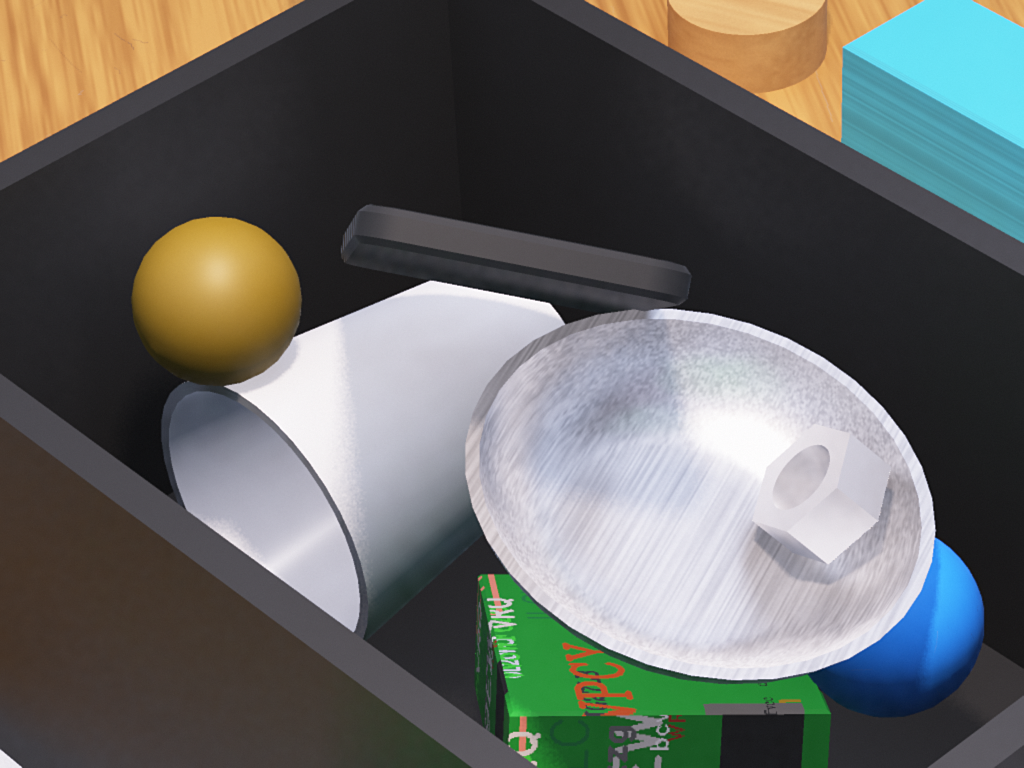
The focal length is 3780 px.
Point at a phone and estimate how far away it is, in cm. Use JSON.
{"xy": [511, 262], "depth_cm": 76.6}
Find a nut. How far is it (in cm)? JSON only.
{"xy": [822, 493], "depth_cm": 81.2}
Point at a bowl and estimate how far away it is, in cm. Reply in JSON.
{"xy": [669, 490], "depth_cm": 83.7}
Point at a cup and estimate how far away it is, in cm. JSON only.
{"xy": [358, 441], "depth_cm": 88.7}
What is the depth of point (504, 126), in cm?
97.5
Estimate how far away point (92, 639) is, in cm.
84.1
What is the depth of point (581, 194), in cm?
96.3
